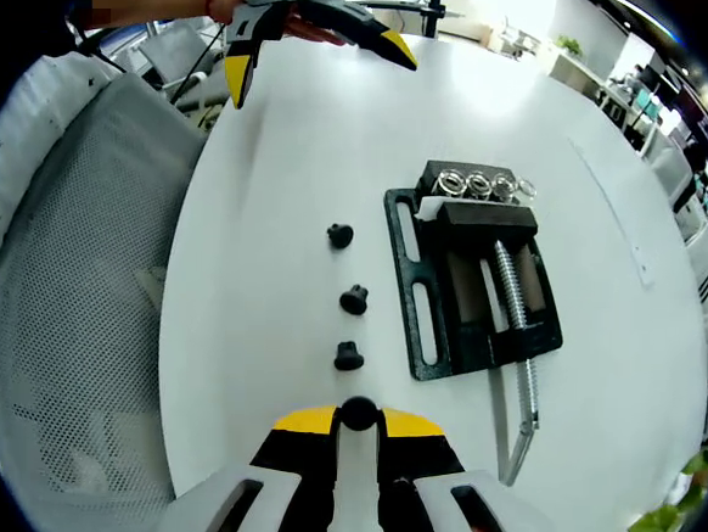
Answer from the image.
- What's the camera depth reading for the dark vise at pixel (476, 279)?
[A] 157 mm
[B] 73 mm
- A
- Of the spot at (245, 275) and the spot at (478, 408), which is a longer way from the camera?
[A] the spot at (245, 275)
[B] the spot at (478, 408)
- A
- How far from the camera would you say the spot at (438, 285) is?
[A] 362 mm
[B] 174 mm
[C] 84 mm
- B
